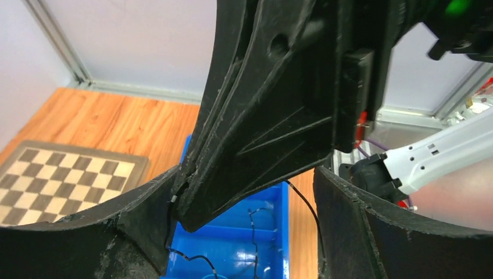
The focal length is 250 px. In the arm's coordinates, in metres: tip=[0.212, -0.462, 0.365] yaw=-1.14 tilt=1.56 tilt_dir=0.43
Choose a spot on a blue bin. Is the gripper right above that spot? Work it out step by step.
Blue bin: at (220, 241)
Where the gripper would land: (248, 171)
Offset right in the picture ≈ -0.050 m
Offset up in the picture ≈ 0.063 m (measured in the arm's xy plane; from this camera angle, the point appears below the landing spot)
Picture right, in the arm's axes = (cos(yaw), sin(yaw)) = (cos(-1.14), sin(-1.14)) = (0.418, -0.909)
Picture up, in the arm's axes = (-sin(yaw), cos(yaw)) = (0.909, 0.418)
Move = offset right × picture right + offset up × picture up = -0.050 × (0.418, -0.909) + 0.063 × (0.909, 0.418) = (0.036, 0.072) m
New position = tip + move = (0.212, -0.462) + (0.036, 0.072) = (0.248, -0.390) m
Length of the move = √(0.036² + 0.072²) = 0.080 m
Lined up (within 0.02 m)? 0.080 ≥ 0.02, so no
